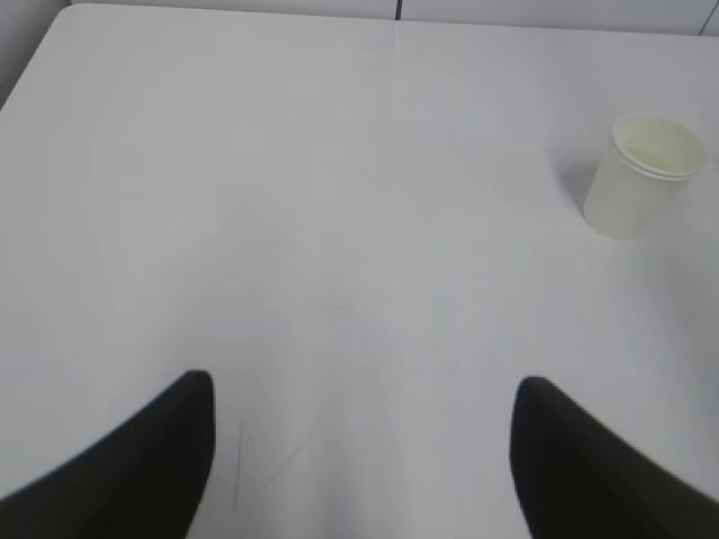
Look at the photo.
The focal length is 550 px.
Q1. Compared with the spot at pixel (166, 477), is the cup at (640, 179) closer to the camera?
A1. no

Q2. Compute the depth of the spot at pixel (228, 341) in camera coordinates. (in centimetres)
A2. It's roughly 38 centimetres from the lens.

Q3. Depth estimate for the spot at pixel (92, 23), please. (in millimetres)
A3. Roughly 612 millimetres.

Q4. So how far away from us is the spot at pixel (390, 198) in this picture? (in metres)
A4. Close to 0.47 metres.

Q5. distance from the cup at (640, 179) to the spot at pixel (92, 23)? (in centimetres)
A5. Straight line: 57 centimetres.

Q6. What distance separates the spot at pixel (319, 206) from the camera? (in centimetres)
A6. 46 centimetres from the camera.

